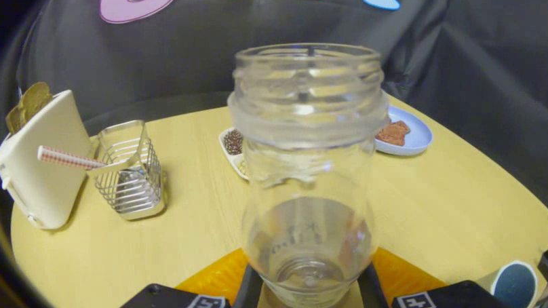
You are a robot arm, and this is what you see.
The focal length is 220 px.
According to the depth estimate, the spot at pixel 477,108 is six hundred sixty millimetres from the camera.
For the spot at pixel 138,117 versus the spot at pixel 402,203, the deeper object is the spot at pixel 138,117.
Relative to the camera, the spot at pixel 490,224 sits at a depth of two hundred millimetres.
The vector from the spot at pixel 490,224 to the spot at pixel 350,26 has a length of seven hundred eighteen millimetres.
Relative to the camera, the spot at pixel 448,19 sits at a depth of six hundred five millimetres.
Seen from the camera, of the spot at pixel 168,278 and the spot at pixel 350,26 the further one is the spot at pixel 350,26.
